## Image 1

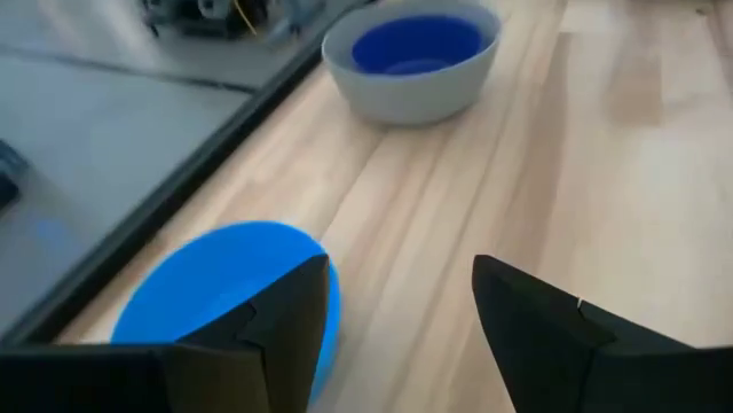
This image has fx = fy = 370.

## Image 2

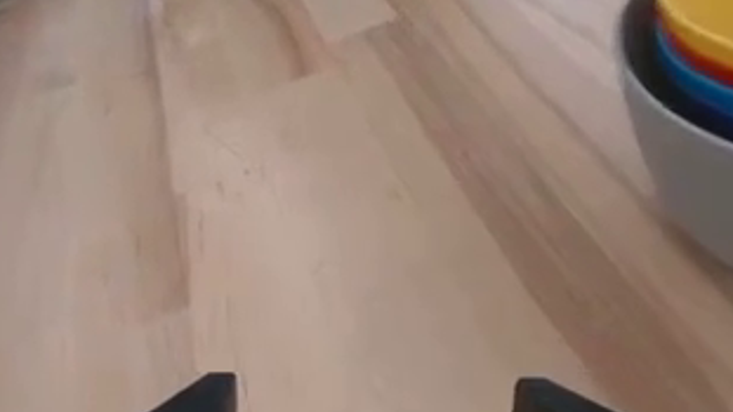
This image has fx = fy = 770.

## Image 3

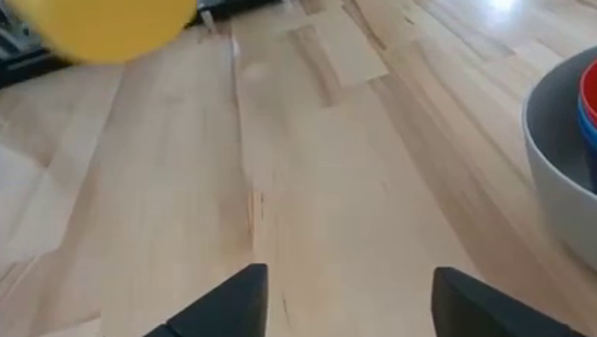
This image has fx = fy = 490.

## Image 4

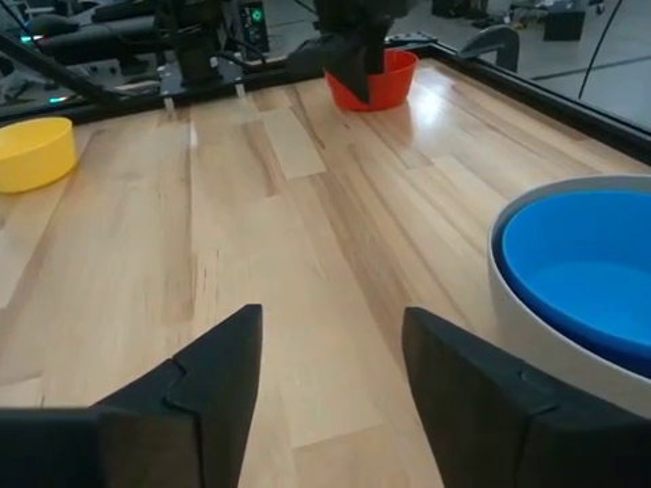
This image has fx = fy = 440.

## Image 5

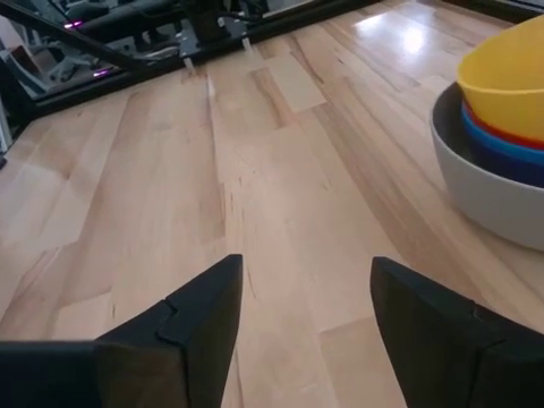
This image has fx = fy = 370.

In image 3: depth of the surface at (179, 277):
28.2 centimetres
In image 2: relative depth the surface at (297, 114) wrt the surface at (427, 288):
10.6 centimetres
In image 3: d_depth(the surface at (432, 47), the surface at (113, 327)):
16.6 centimetres
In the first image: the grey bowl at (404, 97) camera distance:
30.3 centimetres
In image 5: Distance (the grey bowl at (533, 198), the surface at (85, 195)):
39.3 centimetres
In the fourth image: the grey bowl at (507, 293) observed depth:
19.7 centimetres
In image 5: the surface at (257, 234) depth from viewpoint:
27.8 centimetres
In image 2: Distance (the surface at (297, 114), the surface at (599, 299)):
17.8 centimetres
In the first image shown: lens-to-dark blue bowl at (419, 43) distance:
37.0 centimetres
